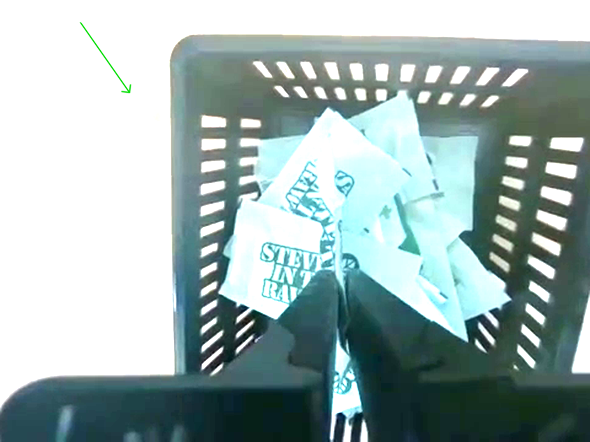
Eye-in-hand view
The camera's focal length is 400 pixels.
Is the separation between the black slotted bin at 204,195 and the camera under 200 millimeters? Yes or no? Yes.
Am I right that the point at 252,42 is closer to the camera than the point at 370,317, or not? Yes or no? No.
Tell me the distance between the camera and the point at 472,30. Approximately 138 millimeters.
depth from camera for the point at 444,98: Approximately 130 millimeters.
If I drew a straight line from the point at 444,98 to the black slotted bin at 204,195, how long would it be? Approximately 84 millimeters.
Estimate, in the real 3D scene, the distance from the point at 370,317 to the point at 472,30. Approximately 116 millimeters.
